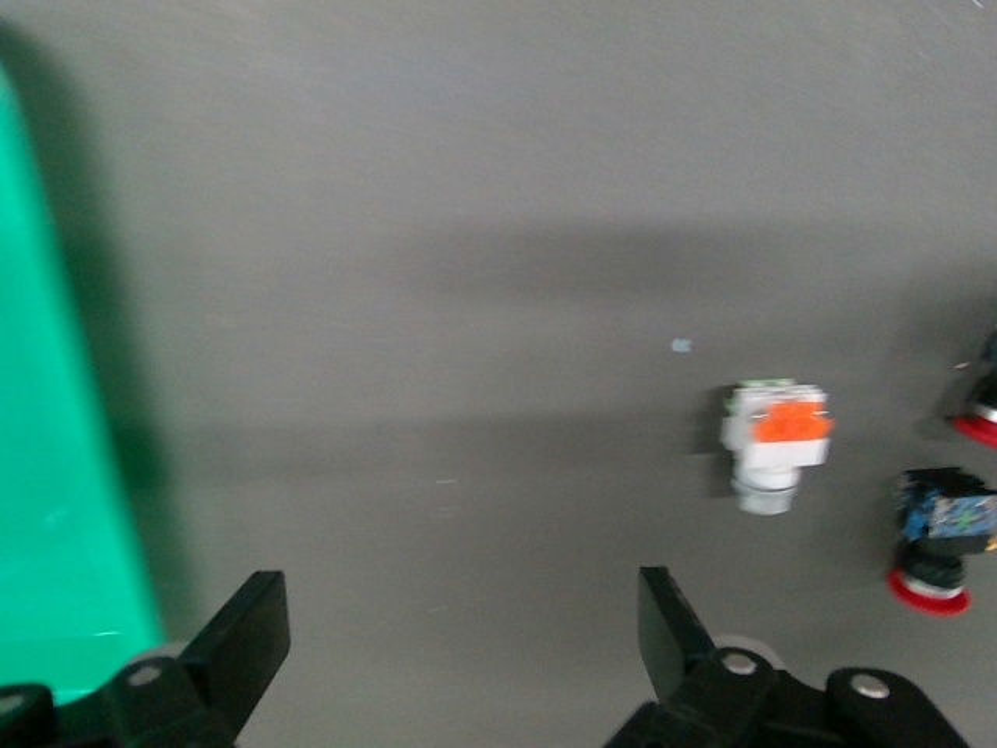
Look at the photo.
Could you tell me how far to the left or right the green tray at [55, 516] is from the fingers in metres? Answer: 0.216 metres left
How far is the green tray at [55, 516] beyond where the jaws currently end, along the gripper axis in metres? Answer: 0.136 metres
